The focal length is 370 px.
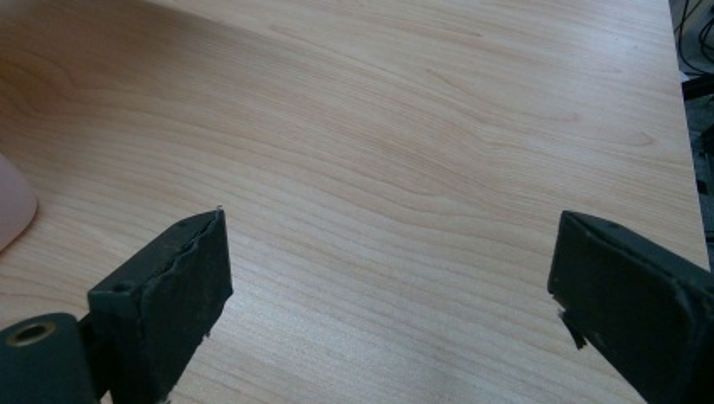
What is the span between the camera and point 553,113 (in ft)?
0.734

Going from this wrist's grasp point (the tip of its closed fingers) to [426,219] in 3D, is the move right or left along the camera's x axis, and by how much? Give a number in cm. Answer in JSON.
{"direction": "right", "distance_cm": 2.5}

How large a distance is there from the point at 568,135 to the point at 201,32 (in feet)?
0.813

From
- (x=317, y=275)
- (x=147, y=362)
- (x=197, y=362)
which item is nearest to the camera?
(x=147, y=362)

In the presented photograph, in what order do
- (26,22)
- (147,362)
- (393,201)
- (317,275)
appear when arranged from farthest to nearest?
(26,22)
(393,201)
(317,275)
(147,362)

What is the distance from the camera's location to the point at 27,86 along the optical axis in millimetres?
214

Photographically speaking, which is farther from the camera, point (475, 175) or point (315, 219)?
point (475, 175)

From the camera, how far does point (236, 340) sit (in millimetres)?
141

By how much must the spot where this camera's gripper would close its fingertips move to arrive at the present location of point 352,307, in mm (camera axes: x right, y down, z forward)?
(-10, 37, 38)

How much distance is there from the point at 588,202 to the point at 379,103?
0.412 ft

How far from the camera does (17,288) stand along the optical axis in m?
0.148

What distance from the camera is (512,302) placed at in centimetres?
15.6

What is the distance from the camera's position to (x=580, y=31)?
275mm

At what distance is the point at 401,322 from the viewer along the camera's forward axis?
5.84 inches

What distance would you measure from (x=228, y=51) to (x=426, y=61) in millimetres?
132

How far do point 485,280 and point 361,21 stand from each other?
20.7 centimetres

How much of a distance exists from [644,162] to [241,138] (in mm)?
225

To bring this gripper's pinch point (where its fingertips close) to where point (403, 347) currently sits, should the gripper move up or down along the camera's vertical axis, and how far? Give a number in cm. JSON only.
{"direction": "down", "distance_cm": 5.1}

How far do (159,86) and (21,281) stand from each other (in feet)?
0.412

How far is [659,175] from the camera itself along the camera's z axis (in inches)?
7.87

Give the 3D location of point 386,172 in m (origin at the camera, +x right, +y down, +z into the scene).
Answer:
(0.016, -0.015, 0.191)

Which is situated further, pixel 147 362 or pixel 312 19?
pixel 312 19

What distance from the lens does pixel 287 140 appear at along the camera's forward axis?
0.200 meters

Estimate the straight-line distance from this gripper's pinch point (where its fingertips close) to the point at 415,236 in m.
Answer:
0.062

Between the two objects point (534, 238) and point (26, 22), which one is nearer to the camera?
point (534, 238)

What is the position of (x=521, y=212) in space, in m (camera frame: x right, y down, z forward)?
(0.082, 0.006, 0.182)

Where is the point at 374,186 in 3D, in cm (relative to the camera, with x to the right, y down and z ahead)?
(0.9, -0.8, 18.6)
